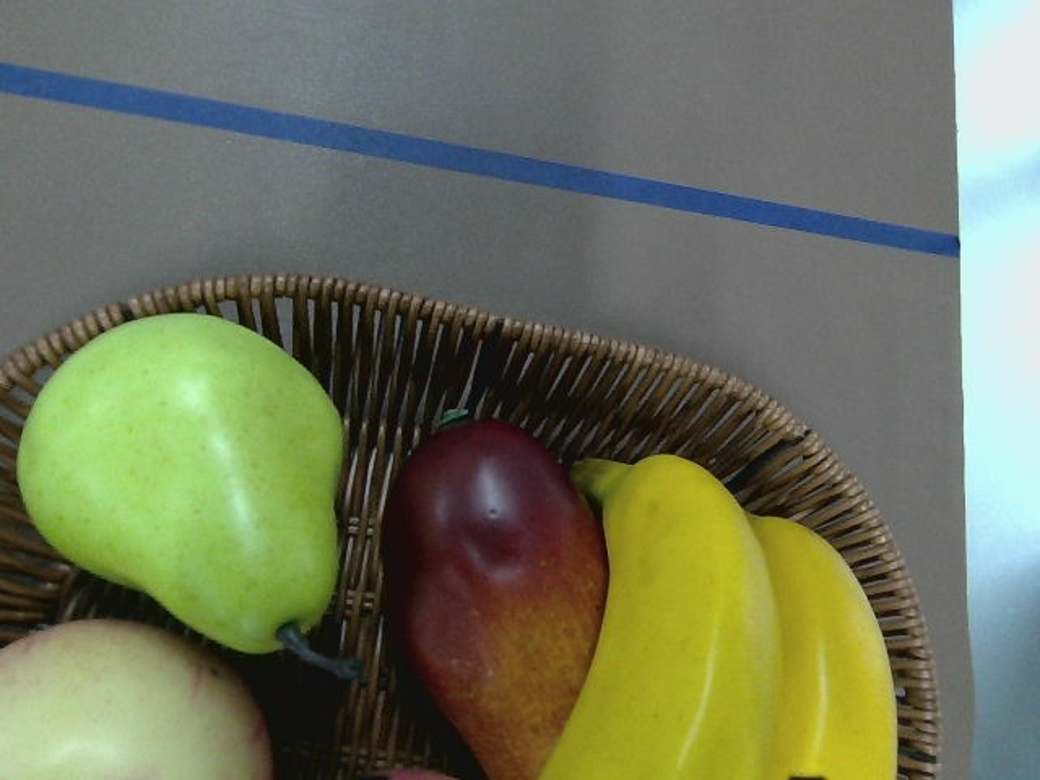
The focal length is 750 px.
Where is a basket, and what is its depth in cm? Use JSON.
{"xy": [395, 356], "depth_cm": 23.2}
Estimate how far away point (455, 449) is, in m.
0.20
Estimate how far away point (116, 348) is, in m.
0.18
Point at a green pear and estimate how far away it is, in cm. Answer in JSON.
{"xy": [182, 446], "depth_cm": 16.9}
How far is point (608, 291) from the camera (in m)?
0.28
